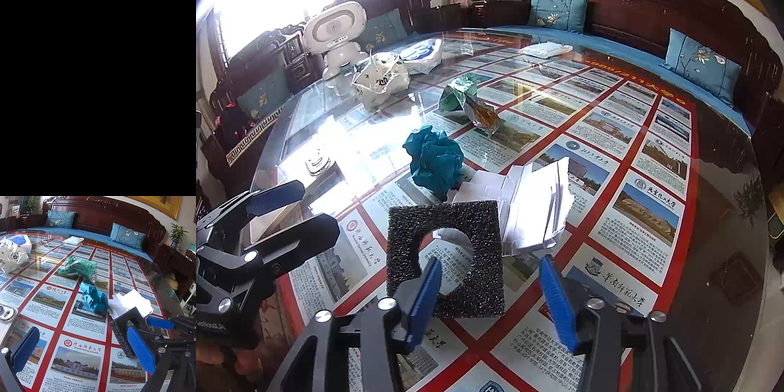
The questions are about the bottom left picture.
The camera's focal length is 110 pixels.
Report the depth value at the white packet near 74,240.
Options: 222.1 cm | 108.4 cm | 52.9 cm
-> 52.9 cm
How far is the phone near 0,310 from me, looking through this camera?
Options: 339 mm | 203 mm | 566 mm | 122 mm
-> 122 mm
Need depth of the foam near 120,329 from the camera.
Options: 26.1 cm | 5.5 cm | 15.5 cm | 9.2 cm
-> 15.5 cm
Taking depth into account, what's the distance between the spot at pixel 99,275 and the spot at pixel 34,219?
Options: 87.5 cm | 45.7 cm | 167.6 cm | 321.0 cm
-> 167.6 cm
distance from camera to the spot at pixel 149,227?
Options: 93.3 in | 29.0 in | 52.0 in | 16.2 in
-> 52.0 in
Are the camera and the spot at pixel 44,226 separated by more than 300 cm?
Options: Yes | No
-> No
